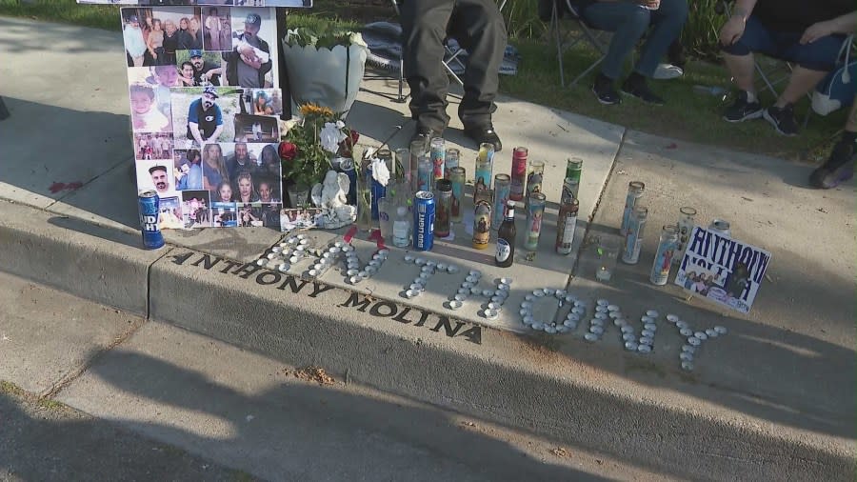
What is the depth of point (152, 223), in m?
3.346
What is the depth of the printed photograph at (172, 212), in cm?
351.6
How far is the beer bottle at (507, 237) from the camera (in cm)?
331.1
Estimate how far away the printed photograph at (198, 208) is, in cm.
352.9
